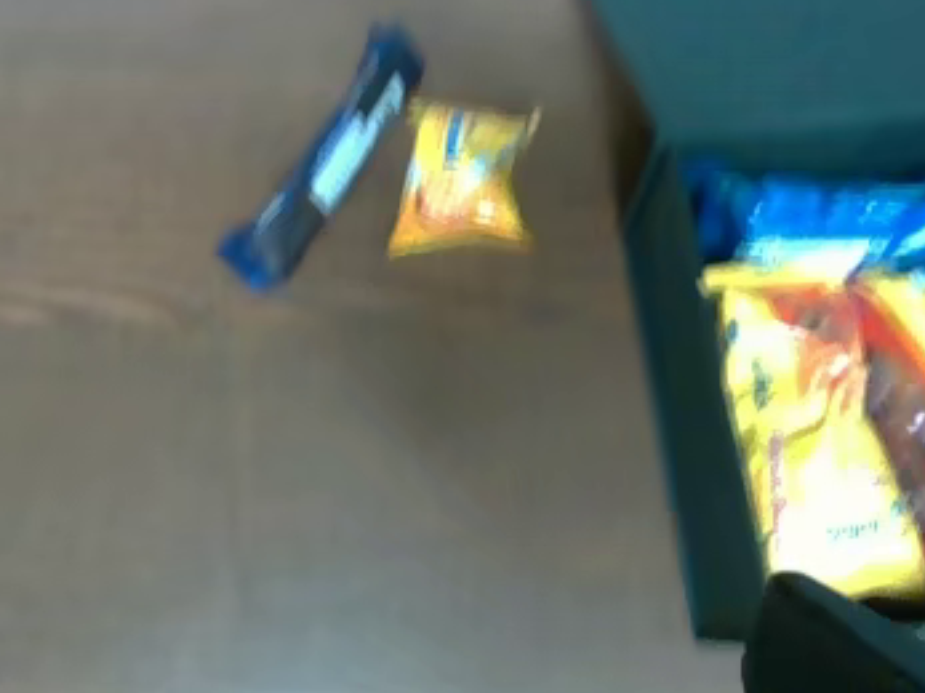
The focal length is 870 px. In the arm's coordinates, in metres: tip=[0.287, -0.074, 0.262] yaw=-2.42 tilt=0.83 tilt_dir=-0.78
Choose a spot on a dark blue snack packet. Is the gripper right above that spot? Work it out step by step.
Dark blue snack packet: at (262, 251)
Spot straight below the gripper: (392, 636)
Gap right in the picture ≈ -0.056 m
Gap up in the picture ≈ 0.161 m
Picture right, in the arm's axes = (cos(yaw), sin(yaw)) = (cos(-2.42), sin(-2.42)) = (-0.751, -0.661)
Picture up, in the arm's axes = (-sin(yaw), cos(yaw)) = (0.661, -0.751)
Move = gap right * picture right + gap up * picture up = -0.056 * (-0.751, -0.661) + 0.161 * (0.661, -0.751) = (0.148, -0.084) m
New position = tip + move = (0.287, -0.074) + (0.148, -0.084) = (0.435, -0.158) m
Length of the move = sqrt(0.148^2 + (-0.084)^2) = 0.170 m
Lined up (within 0.02 m)? 0.170 >= 0.02, so no
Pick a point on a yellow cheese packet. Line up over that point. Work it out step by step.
Yellow cheese packet: at (470, 139)
Spot straight below the gripper: (392, 636)
Gap right in the picture ≈ 0.039 m
Gap up in the picture ≈ 0.209 m
Picture right, in the arm's axes = (cos(yaw), sin(yaw)) = (cos(-2.42), sin(-2.42)) = (-0.751, -0.661)
Picture up, in the arm's axes = (-sin(yaw), cos(yaw)) = (0.661, -0.751)
Move = gap right * picture right + gap up * picture up = 0.039 * (-0.751, -0.661) + 0.209 * (0.661, -0.751) = (0.109, -0.183) m
New position = tip + move = (0.287, -0.074) + (0.109, -0.183) = (0.396, -0.257) m
Length of the move = sqrt(0.109^2 + (-0.183)^2) = 0.213 m
Lined up already (within 0.02 m)? 0.213 >= 0.02, so no
